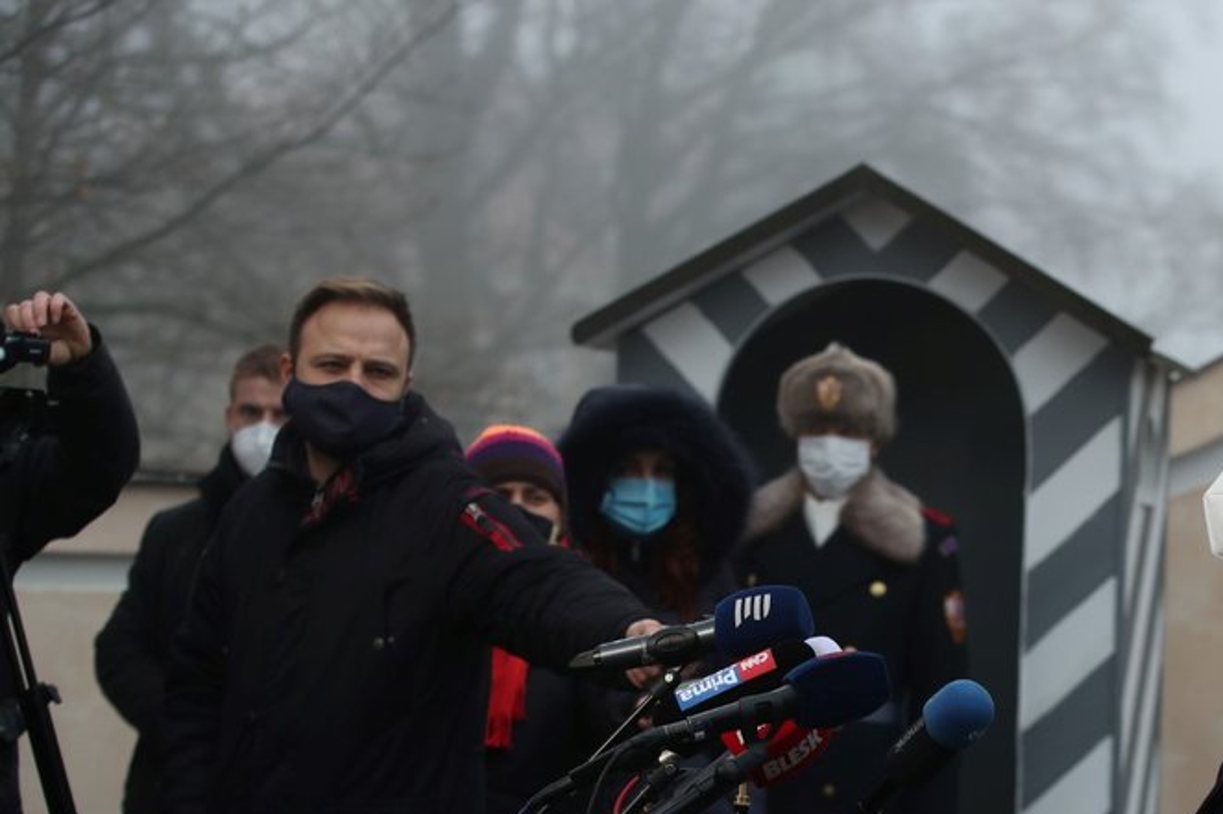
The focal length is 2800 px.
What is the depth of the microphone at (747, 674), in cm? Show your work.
Edge pixels: (669, 707), (836, 642)
Physical span across the line of sight ~ 21.7 cm
Span in the image = sqrt((836 - 669)**2 + (707 - 642)**2) = 179 px
Depth = focal length * physical span / span in the image = 2800 * 21.7 / 179 = 339.4 cm
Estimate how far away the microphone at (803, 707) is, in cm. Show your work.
Edge pixels: (653, 720), (885, 667)
Physical span across the line of sight ~ 28.5 cm
Span in the image = sqrt((885 - 653)**2 + (720 - 667)**2) = 238 px
Depth = focal length * physical span / span in the image = 2800 * 28.5 / 238 = 335.3 cm
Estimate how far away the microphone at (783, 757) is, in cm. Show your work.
Edge pixels: (729, 752), (832, 732)
Physical span across the line of sight ~ 12.9 cm
Span in the image = sqrt((832 - 729)**2 + (752 - 732)**2) = 105 px
Depth = focal length * physical span / span in the image = 2800 * 12.9 / 105 = 344.0 cm
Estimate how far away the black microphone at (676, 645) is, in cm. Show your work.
Edge pixels: (570, 670), (808, 600)
Physical span across the line of sight ~ 29.9 cm
Span in the image = sqrt((808 - 570)**2 + (670 - 600)**2) = 248 px
Depth = focal length * physical span / span in the image = 2800 * 29.9 / 248 = 337.6 cm
